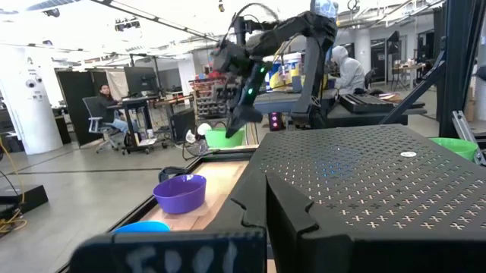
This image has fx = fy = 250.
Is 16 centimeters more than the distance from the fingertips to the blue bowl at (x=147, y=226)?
No
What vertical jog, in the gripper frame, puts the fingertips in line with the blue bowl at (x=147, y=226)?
Down by 21.4 centimeters
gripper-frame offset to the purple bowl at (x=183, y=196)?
Left by 12.6 centimeters, down by 20.2 centimeters, forward by 29.5 centimeters
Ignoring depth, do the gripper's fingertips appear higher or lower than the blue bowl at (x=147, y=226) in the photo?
Higher
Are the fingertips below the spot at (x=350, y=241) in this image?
No
